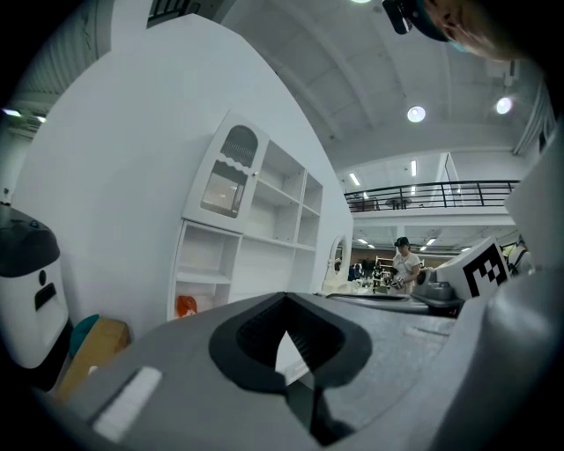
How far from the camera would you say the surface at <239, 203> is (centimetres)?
About 62 centimetres
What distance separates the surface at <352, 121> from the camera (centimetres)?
About 349 centimetres
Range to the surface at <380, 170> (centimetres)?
About 436 centimetres
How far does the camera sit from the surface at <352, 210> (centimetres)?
About 402 centimetres
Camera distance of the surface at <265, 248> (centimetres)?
About 102 centimetres
